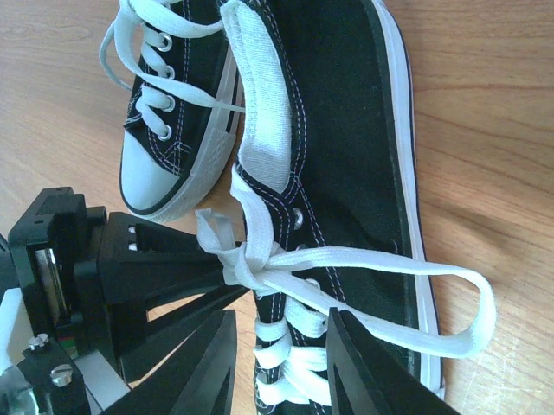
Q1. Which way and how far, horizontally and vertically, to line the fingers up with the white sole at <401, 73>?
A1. right by 4.7 centimeters, up by 6.1 centimeters

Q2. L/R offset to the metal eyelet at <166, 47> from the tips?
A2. left by 6.5 centimeters

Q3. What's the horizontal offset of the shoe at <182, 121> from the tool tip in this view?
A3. left by 5.8 centimeters

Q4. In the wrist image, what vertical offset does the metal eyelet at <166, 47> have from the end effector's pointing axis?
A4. up by 7.1 centimeters

